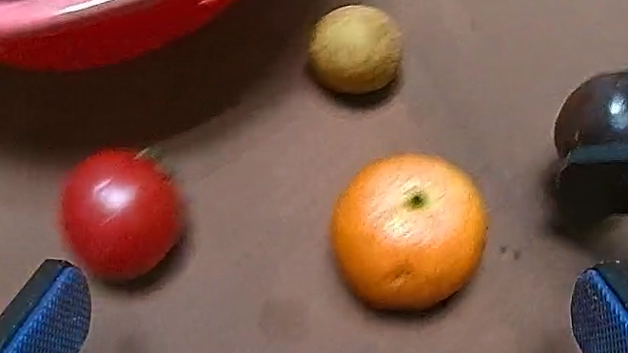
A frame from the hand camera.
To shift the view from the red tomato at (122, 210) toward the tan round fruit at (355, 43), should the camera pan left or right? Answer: Right.
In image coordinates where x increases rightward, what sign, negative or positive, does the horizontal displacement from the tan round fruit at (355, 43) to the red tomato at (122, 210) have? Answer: Negative.
